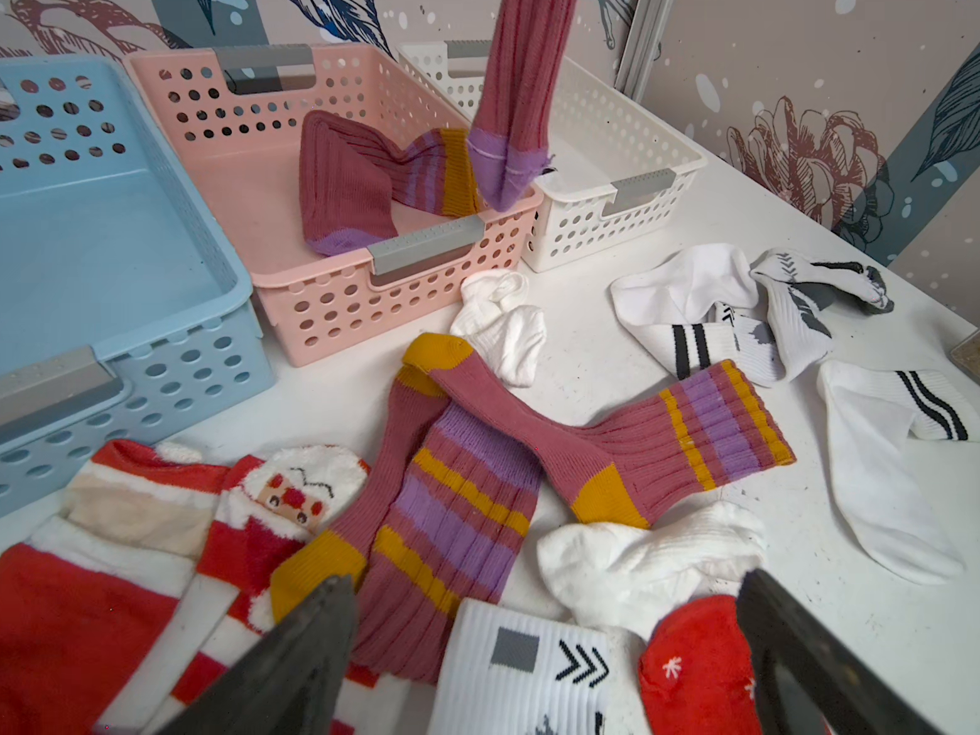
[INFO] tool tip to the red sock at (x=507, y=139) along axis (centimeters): 21.3
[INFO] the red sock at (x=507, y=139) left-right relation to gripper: left
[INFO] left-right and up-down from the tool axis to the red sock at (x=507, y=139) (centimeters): 1.9 to the left, 7.8 up
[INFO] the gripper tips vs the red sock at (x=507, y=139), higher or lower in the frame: lower
